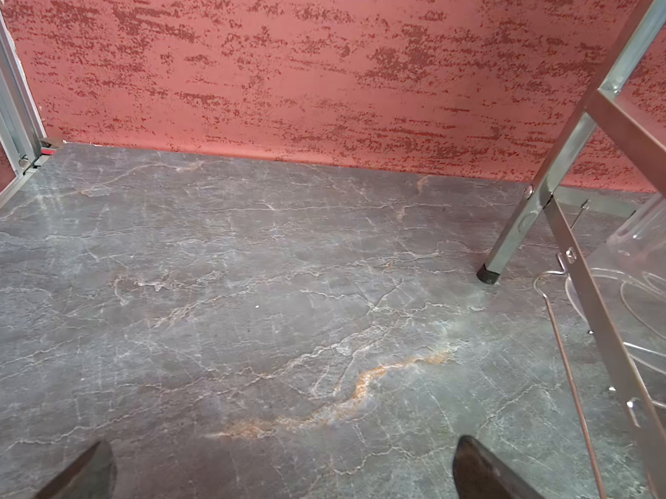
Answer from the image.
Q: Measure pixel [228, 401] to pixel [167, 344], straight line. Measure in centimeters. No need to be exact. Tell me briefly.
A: I get 6 cm.
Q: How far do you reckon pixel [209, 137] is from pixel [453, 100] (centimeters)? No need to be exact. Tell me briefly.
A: approx 30 cm
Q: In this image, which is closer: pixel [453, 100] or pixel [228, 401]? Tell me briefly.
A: Pixel [228, 401].
